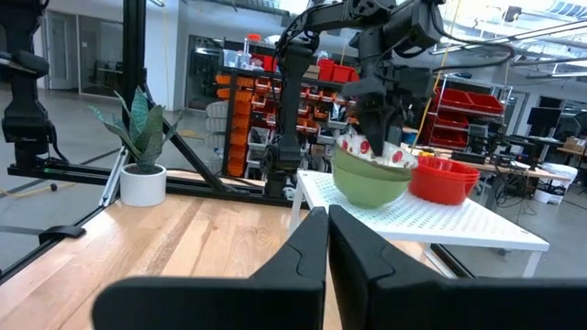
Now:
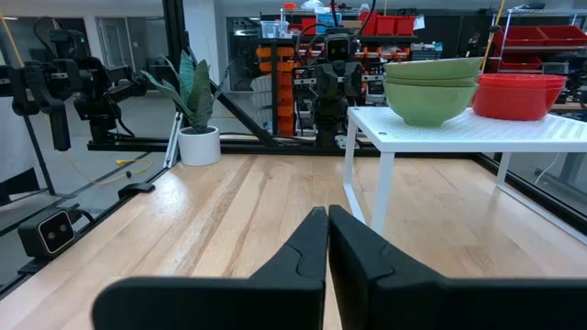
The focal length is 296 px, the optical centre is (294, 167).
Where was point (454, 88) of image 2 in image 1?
[390, 178]
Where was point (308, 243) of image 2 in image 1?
on the gripper
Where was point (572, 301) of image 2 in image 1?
on the gripper
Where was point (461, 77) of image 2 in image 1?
[397, 169]
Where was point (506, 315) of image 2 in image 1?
on the gripper
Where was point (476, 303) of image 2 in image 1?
on the gripper
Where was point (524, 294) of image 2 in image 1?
on the gripper
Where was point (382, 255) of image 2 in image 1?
on the gripper
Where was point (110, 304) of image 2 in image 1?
on the gripper
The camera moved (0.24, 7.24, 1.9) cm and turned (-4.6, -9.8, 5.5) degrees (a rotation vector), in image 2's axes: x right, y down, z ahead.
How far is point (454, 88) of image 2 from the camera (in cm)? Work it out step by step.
Same point in image 1: (390, 178)
Lens distortion: small
With the camera's turn undone = (390, 178) rotated by (4.6, 9.8, -5.5) degrees = (450, 142)
Shift in y = 142 - 88 = 54 px
Pixels from centre = 142 - 167 = -25 px
Depth = (focal length · move down - pixels from centre · move ahead) / shift = (296 · 7.24 - (-25) · 1.9) / 54 = (2143.04 - (-47.5)) / 54 = 2190.54 / 54 = 40.6 cm
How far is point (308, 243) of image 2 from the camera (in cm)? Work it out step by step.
Same point in image 1: it moves with the camera, so can't triangulate
Depth ≈ 7.3 cm
